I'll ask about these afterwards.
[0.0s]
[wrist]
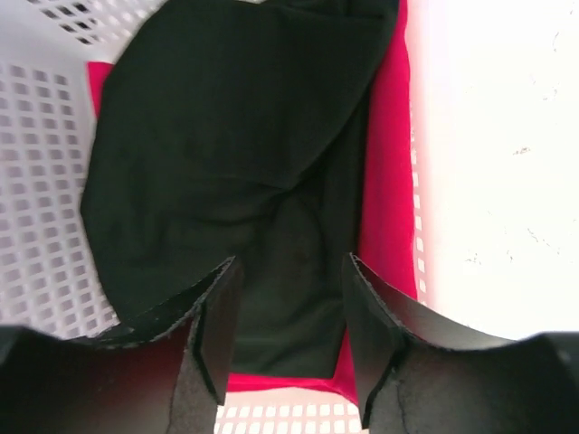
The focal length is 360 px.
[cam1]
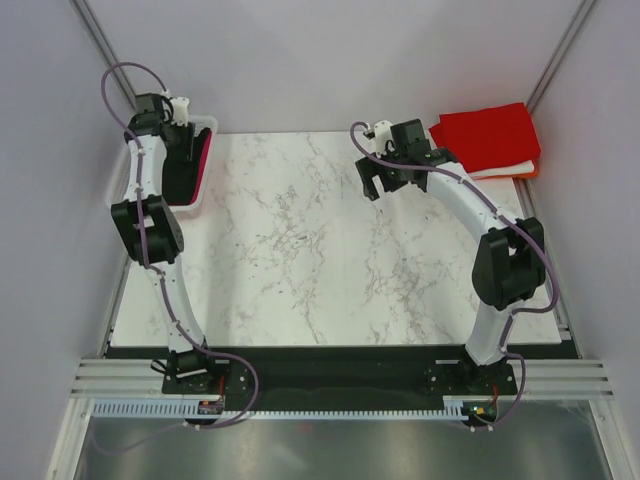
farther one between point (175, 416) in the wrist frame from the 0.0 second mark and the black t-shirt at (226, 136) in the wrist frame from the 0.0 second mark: black t-shirt at (226, 136) in the wrist frame from the 0.0 second mark
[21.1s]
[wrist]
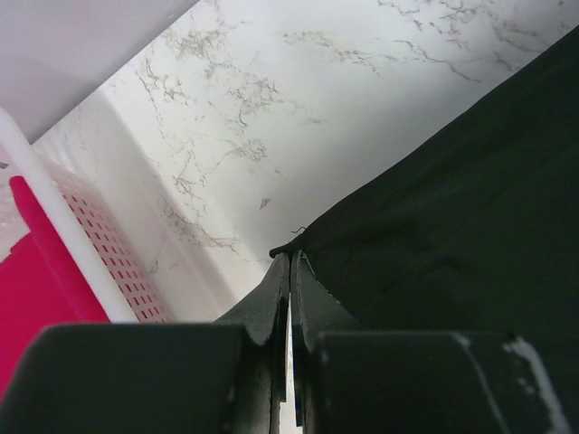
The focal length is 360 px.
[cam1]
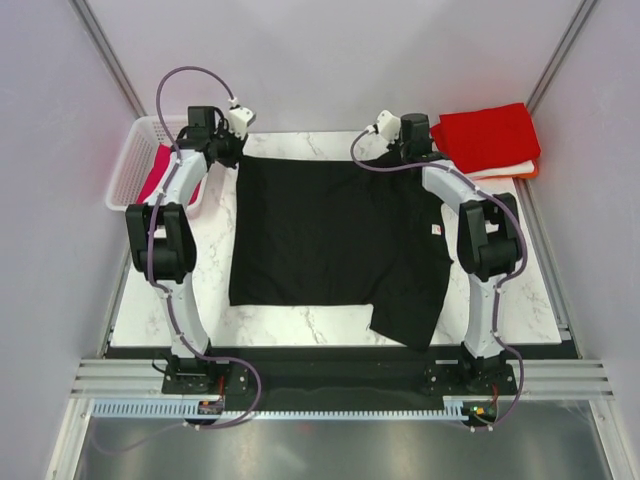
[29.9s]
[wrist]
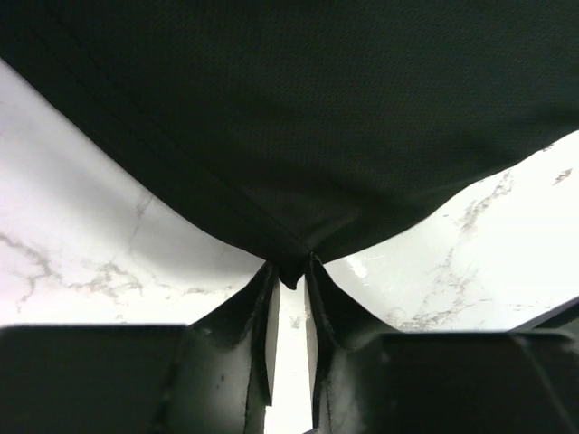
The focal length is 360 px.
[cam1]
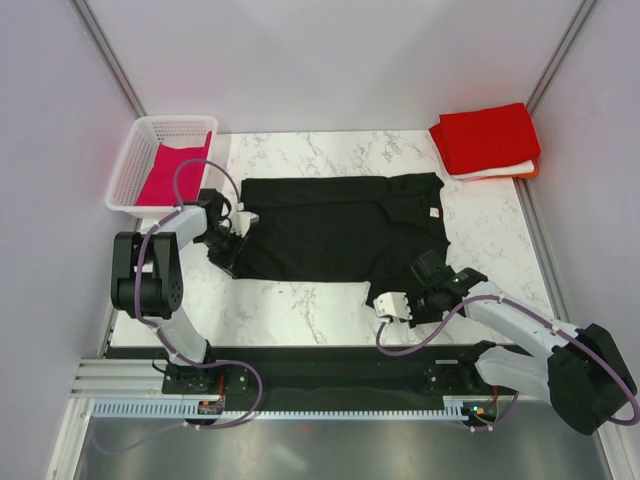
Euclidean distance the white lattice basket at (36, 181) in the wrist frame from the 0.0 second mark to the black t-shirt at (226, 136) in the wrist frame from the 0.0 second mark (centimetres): 13
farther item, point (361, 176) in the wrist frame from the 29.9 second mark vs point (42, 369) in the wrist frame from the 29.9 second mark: point (361, 176) in the wrist frame from the 29.9 second mark
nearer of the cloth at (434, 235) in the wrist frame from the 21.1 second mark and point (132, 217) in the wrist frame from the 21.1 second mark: cloth at (434, 235) in the wrist frame from the 21.1 second mark
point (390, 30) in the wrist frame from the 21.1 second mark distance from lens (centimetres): 27
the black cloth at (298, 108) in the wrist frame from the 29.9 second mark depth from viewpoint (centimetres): 11
